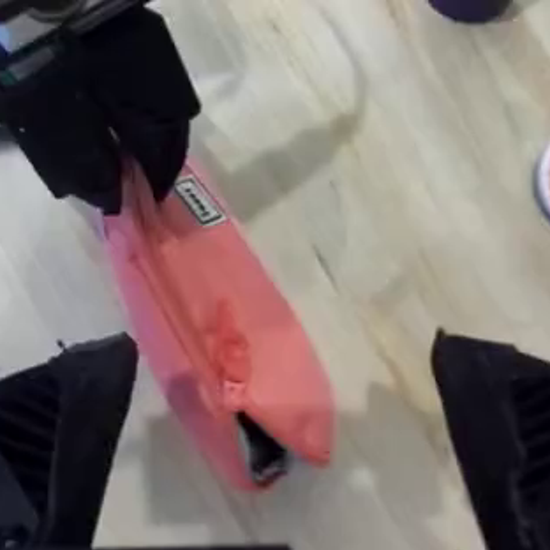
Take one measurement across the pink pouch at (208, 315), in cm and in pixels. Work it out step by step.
Physical span ≈ 18.4 cm
Edge pixels: (128, 169), (286, 458)
Apparent span = sqrt((286 - 128)^2 + (458 - 169)^2) = 329 px
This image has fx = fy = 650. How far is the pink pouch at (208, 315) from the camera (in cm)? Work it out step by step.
Depth = focal length * physical span / apparent span = 650 * 18.4 / 329 = 36.4 cm
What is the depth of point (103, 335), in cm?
42.4
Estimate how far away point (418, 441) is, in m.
0.436
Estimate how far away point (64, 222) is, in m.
0.429
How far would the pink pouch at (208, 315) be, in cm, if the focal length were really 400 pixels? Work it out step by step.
Depth = focal length * physical span / apparent span = 400 * 18.4 / 329 = 22.4 cm
